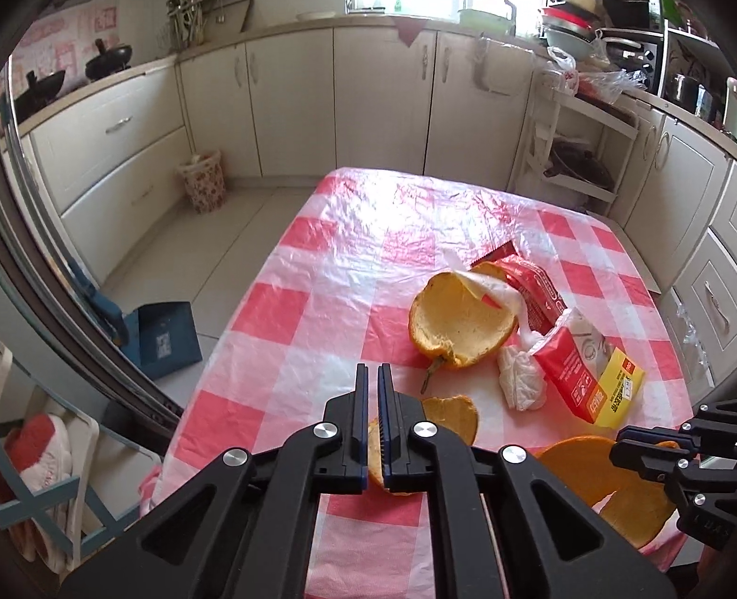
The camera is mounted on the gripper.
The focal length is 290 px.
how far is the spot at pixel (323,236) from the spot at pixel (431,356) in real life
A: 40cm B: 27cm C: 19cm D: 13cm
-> C: 19cm
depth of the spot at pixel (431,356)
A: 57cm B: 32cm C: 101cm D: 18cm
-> D: 18cm
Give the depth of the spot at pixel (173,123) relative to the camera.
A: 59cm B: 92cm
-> B: 92cm
